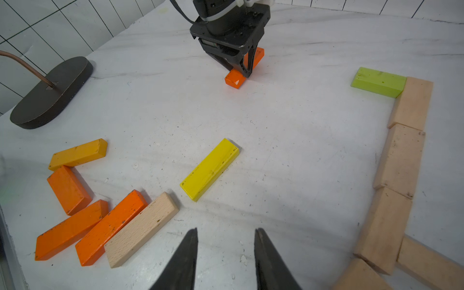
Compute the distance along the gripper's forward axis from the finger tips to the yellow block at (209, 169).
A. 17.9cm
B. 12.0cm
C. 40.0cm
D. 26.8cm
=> B. 12.0cm
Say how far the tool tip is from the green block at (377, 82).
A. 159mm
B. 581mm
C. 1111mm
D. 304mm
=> D. 304mm
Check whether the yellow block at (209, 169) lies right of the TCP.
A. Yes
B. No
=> B. No
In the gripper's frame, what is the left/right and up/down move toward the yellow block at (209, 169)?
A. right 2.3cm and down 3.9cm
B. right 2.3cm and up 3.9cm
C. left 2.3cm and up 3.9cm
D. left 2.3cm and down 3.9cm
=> D. left 2.3cm and down 3.9cm
